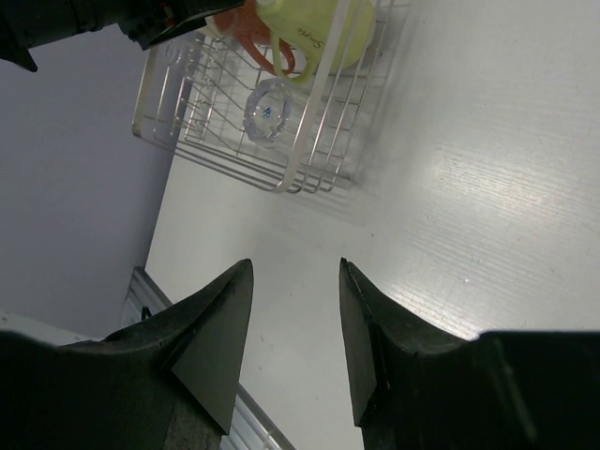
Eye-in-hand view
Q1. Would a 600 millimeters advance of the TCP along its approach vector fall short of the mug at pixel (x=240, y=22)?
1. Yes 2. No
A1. 2

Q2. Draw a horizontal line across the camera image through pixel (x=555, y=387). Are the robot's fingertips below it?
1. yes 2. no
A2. 2

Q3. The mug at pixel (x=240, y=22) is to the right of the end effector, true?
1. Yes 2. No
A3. 2

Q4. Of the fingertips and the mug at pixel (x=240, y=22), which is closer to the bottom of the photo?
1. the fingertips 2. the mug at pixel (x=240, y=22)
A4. 1

